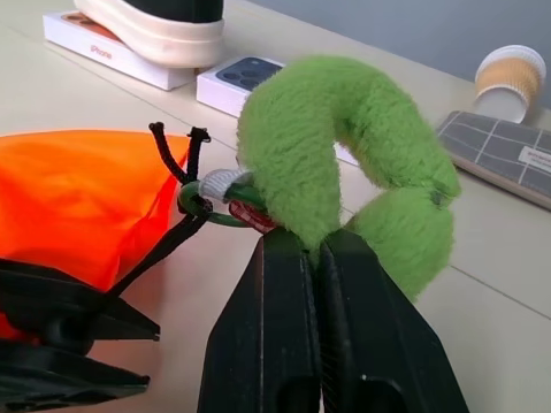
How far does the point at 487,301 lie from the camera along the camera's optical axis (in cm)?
28.3

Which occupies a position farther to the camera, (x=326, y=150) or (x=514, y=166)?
(x=514, y=166)

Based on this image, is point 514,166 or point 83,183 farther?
point 514,166

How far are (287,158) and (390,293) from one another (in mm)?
33

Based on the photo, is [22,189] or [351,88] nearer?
[351,88]

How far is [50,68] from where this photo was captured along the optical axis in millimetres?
437

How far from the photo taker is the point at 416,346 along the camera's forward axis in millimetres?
65

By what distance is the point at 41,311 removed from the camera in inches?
6.13

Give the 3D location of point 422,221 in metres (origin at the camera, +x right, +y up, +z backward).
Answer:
(0.031, -0.003, -0.098)

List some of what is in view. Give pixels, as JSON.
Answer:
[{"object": "fuzzy green disc", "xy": [338, 154]}]

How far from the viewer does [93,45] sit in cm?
46.0

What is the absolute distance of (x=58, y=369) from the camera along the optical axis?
125 millimetres

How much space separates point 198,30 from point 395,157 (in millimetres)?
349

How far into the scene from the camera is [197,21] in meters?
0.401

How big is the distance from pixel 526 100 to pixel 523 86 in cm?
1.8

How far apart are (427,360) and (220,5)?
412mm

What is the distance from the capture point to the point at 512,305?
285 mm

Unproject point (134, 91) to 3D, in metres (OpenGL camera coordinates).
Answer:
(-0.135, 0.110, -0.428)
